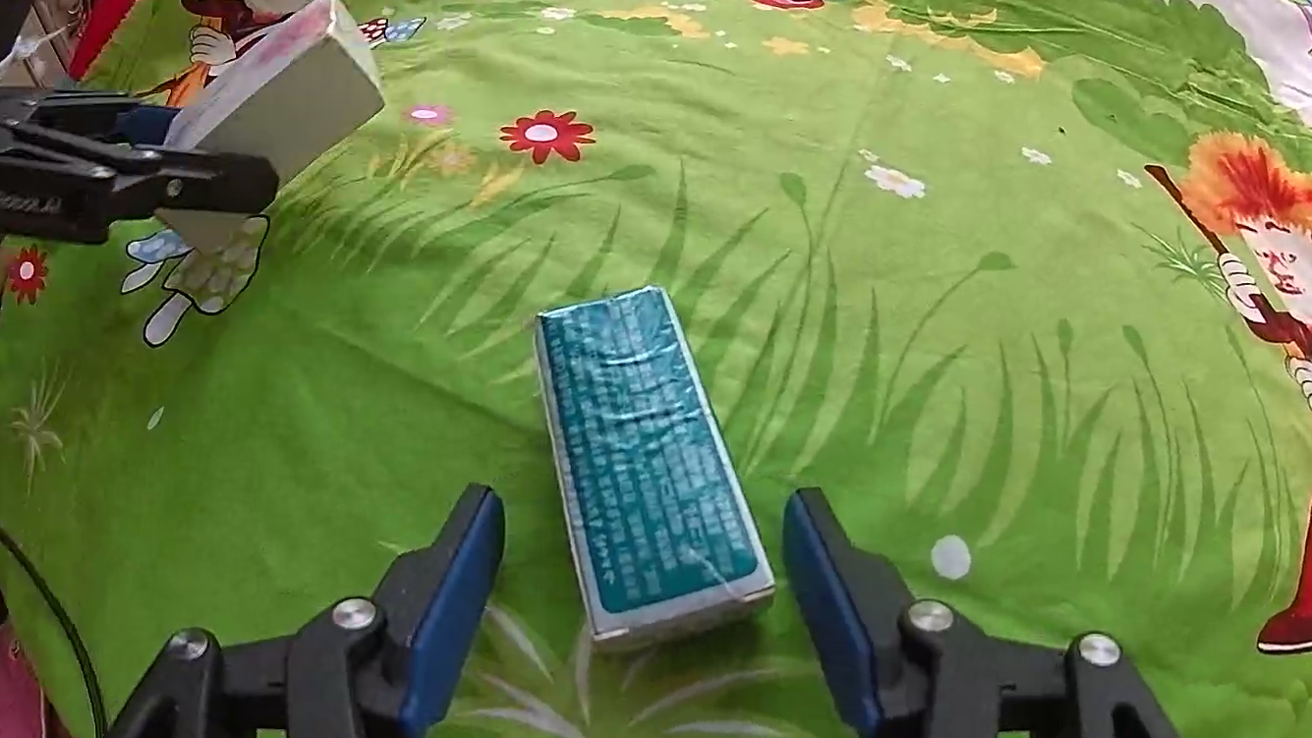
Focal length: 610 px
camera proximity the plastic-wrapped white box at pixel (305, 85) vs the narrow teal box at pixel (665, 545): the narrow teal box
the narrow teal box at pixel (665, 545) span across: 31mm
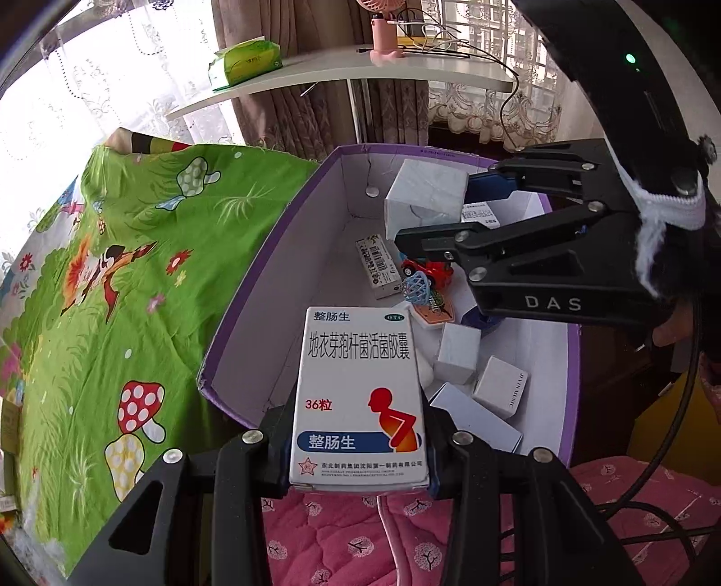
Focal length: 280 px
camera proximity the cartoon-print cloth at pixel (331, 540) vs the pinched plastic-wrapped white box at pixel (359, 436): the pinched plastic-wrapped white box
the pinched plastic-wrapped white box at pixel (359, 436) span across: 39mm
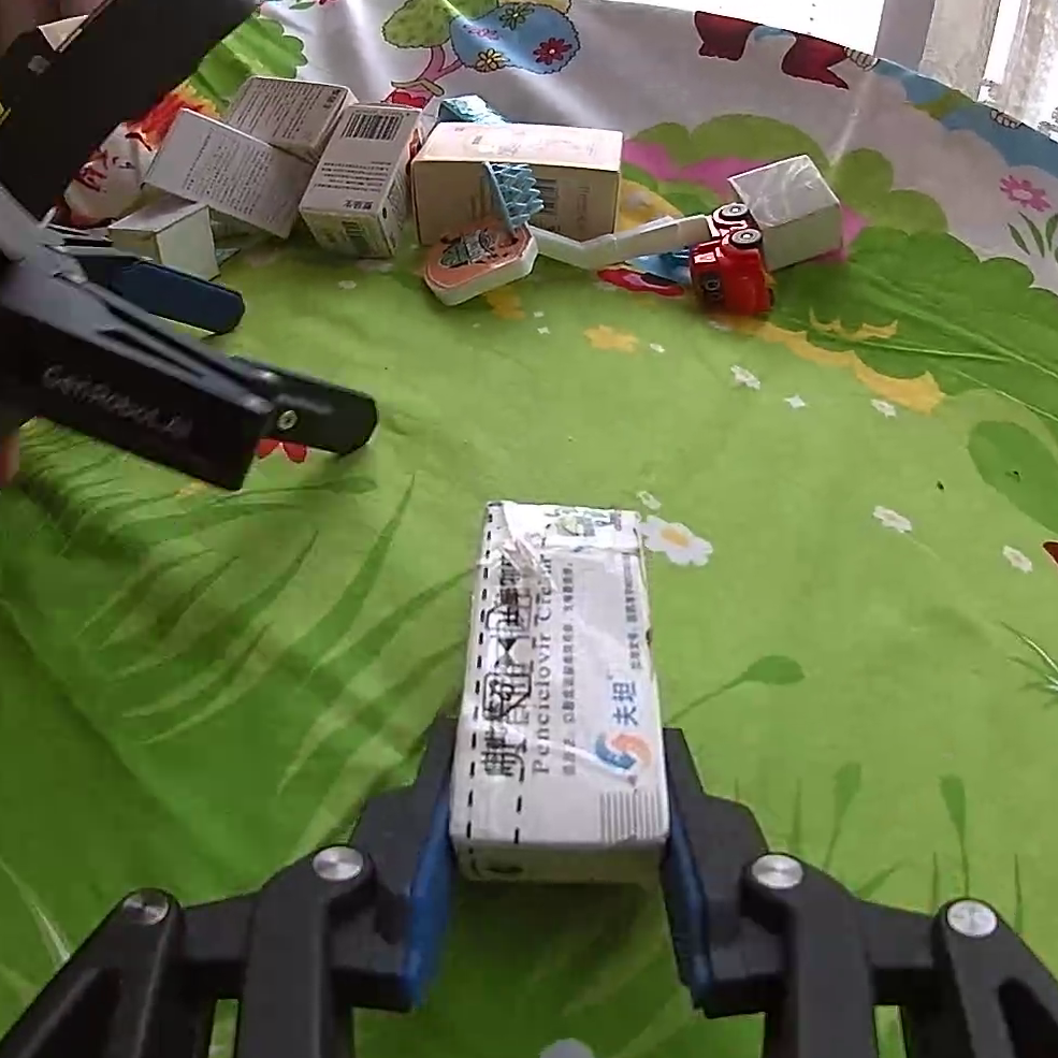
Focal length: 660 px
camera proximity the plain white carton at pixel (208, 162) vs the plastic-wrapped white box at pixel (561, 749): the plastic-wrapped white box
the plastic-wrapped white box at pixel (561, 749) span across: 32mm
